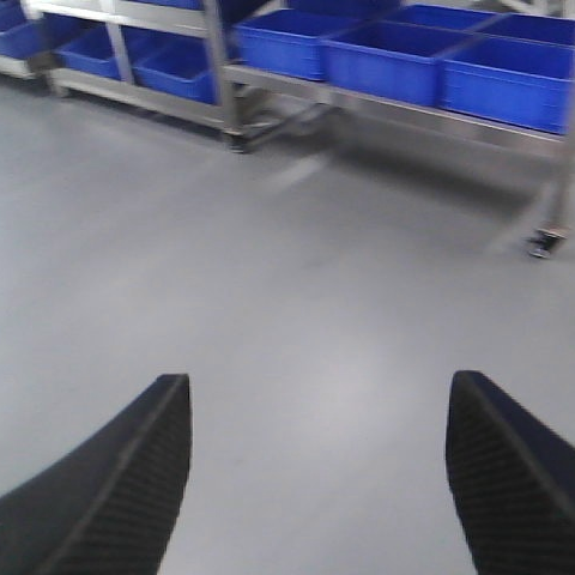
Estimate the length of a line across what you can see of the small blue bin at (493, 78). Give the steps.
Real size: about 40.4 cm
Edge pixels: (445, 70), (572, 92)
Size in the image = sqrt((572 - 445)^2 + (92 - 70)^2) = 129 px
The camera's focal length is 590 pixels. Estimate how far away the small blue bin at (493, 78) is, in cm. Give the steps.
Depth = focal length * real size / size in the image = 590 * 40.4 / 129 = 184.8 cm
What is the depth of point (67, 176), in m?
2.550
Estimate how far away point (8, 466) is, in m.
1.345
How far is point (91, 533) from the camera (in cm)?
6.8
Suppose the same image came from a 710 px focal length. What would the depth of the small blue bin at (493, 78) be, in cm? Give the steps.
Depth = focal length * real size / size in the image = 710 * 40.4 / 129 = 222.4 cm
